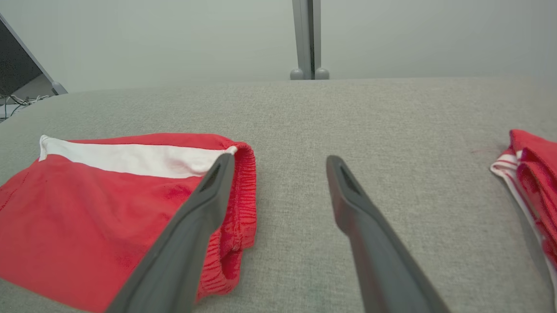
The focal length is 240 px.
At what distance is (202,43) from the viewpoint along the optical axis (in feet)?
2.14

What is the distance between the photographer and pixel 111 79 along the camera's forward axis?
0.82 m

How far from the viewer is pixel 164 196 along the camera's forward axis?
216 mm

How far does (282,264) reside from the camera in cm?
17.4

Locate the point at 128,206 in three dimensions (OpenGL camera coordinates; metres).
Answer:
(-0.135, -0.044, -0.212)

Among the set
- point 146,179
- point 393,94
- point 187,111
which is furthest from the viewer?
point 187,111

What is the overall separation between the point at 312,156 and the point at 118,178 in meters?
0.20

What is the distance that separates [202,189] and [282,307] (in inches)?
4.59

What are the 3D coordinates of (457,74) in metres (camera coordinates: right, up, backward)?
(0.452, 0.208, -0.570)

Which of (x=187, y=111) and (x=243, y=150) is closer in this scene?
(x=243, y=150)

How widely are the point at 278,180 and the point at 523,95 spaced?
0.33 metres

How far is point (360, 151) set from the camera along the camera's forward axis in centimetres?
23.8

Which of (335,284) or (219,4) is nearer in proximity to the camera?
(335,284)

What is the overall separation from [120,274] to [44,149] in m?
0.24

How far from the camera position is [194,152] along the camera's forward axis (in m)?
0.25

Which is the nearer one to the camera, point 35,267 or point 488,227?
point 488,227

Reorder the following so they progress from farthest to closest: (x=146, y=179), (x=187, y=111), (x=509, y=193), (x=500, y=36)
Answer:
1. (x=500, y=36)
2. (x=187, y=111)
3. (x=146, y=179)
4. (x=509, y=193)

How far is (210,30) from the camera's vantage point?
622 mm

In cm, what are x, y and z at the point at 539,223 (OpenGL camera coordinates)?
(18.2, -4.7, -15.4)

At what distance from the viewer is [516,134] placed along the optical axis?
0.651 feet

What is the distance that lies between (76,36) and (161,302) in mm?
993

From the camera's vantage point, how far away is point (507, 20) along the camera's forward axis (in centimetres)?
46.7

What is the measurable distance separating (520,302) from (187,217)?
0.20m
